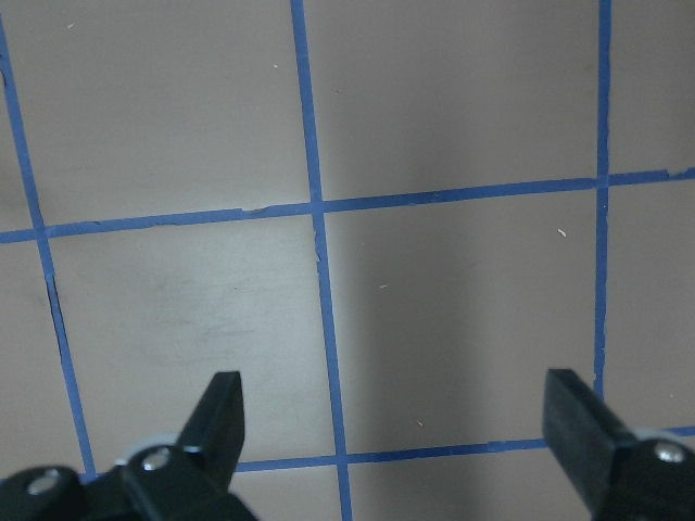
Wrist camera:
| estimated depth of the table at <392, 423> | 46.8cm. |
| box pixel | Not in the image. |
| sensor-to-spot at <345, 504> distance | 48.5cm. |
